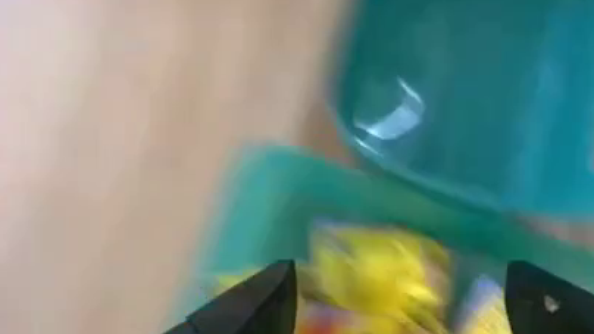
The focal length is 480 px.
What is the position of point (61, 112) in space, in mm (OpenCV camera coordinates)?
(-132, -30, 293)

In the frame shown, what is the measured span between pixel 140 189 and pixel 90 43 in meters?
0.093

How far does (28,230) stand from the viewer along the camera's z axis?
27.7 centimetres

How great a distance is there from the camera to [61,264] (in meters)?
0.272

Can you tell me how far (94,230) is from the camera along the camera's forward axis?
27.6 cm

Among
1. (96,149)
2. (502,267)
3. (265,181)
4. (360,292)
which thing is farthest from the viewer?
(96,149)

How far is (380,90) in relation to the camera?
0.290 meters

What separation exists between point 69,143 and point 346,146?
0.512ft

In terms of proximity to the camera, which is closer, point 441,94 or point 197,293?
point 197,293

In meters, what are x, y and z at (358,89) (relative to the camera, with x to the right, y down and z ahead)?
(0.038, -0.047, 0.290)

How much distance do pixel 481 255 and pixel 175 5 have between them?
238mm

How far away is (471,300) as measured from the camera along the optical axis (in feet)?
0.818

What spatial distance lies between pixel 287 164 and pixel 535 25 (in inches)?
7.67

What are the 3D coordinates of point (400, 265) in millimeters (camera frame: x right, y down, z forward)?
(48, 45, 212)

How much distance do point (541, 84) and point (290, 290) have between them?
0.858ft

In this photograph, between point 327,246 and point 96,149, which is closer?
point 327,246

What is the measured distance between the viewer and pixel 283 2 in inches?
12.15

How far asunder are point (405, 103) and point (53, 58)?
8.14 inches

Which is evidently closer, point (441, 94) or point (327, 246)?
point (327, 246)

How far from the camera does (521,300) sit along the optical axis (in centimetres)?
8.9

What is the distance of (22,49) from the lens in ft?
0.993

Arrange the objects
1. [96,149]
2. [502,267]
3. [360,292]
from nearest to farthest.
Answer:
1. [360,292]
2. [502,267]
3. [96,149]

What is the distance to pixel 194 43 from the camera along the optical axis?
30.3 centimetres
